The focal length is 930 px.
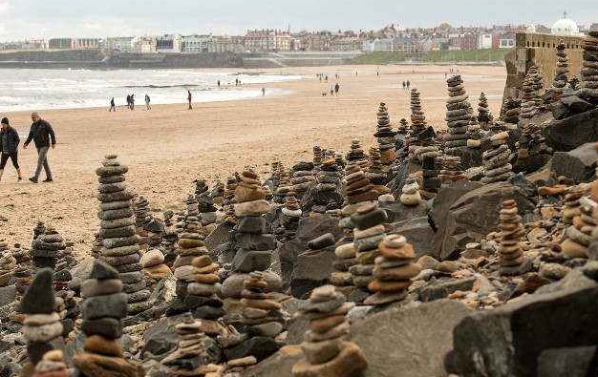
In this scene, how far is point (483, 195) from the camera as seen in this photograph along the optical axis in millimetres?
12492

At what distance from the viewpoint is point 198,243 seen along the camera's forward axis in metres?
12.5

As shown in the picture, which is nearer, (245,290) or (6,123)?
(245,290)

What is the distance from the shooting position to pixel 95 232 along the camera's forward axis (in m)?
23.8

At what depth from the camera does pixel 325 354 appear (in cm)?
769

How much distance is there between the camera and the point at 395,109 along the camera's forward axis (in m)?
60.1

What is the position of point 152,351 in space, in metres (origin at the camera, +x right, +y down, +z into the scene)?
(-1.79, 2.00, 11.44)

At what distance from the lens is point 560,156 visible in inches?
530

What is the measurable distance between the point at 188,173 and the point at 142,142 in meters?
14.3

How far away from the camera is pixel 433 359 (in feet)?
24.7

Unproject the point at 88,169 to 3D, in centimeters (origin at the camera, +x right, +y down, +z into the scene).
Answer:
(-813, -72, 3666)

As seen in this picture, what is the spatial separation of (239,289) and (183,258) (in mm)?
1945

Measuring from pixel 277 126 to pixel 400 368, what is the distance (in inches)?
1799

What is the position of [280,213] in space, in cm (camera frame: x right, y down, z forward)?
(-34, 47, 1743)

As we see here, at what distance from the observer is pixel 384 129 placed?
20.8m

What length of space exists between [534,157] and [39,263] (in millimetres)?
9584

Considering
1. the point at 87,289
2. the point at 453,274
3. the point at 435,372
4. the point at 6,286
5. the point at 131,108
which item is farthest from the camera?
the point at 131,108

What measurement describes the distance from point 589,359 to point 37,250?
45.7ft

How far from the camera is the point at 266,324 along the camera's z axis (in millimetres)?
10449

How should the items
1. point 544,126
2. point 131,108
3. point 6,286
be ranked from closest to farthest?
point 544,126
point 6,286
point 131,108

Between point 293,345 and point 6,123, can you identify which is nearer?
point 293,345

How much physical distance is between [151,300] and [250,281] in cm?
440

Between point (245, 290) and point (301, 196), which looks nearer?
point (245, 290)
